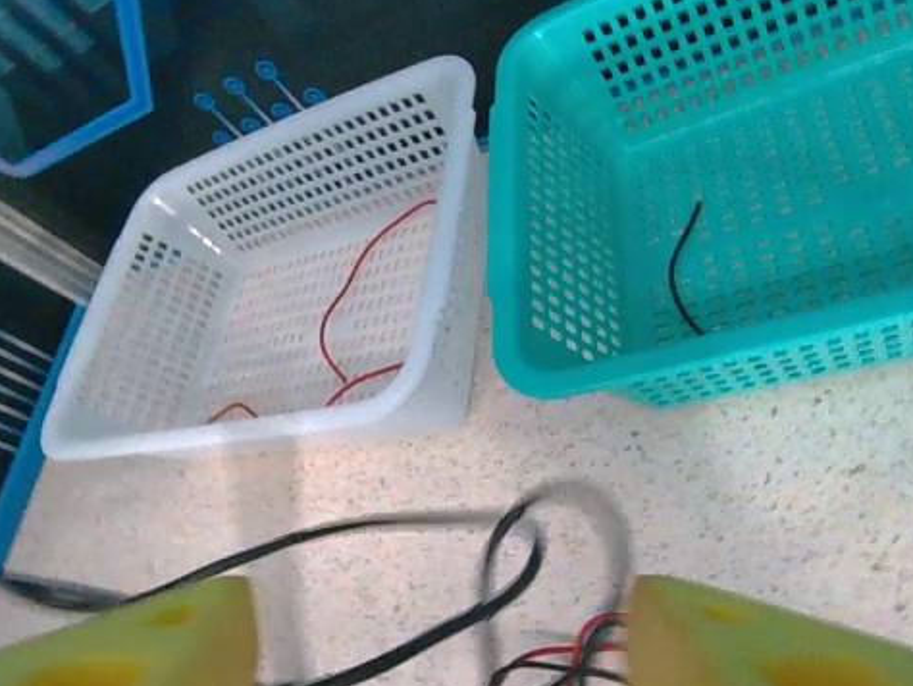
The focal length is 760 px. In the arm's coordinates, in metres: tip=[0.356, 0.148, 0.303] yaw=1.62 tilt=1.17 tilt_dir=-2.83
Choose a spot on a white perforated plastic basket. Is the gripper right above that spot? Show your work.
White perforated plastic basket: pixel (274, 428)
Spot straight below the gripper: below the picture
Error right in the picture ~ -0.216 m
Error up in the picture ~ 0.180 m
Picture right, in the arm's axes = (cos(yaw), sin(yaw)) = (cos(1.62), sin(1.62)) = (-0.049, 0.999)
Picture up, in the arm's axes = (-sin(yaw), cos(yaw)) = (-0.999, -0.049)
Move = error right * picture right + error up * picture up = -0.216 * (-0.049, 0.999) + 0.180 * (-0.999, -0.049) = (-0.169, -0.225) m
Target = tip + move = (0.356, 0.148) + (-0.169, -0.225) = (0.187, -0.077) m
Distance to move = sqrt((-0.169)**2 + (-0.225)**2) = 0.281 m
Lined up (within 0.02 m)? 0.281 >= 0.02, so no
